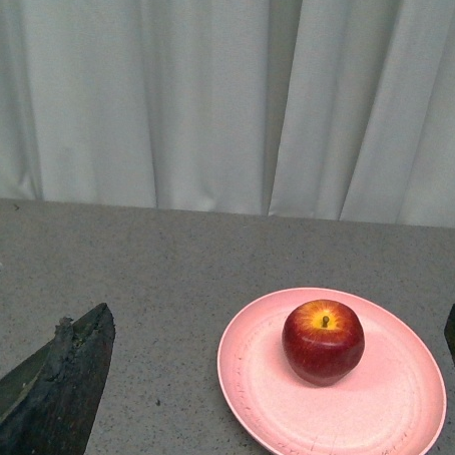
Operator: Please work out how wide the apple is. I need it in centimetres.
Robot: 7.9 centimetres.
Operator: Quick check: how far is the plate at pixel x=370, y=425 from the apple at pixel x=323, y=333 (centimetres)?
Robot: 9.7 centimetres.
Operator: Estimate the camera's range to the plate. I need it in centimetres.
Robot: 37.2 centimetres.
